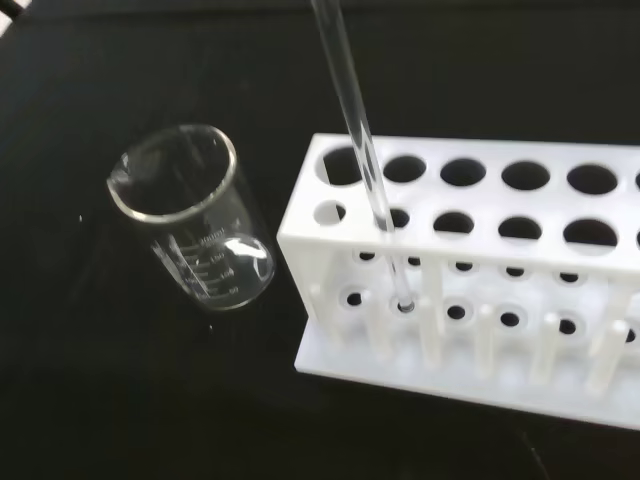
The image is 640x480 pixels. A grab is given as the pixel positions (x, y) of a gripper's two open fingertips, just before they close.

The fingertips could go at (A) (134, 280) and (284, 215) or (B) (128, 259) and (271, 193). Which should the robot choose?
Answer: B

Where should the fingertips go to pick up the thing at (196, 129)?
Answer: [[118, 247], [264, 168]]

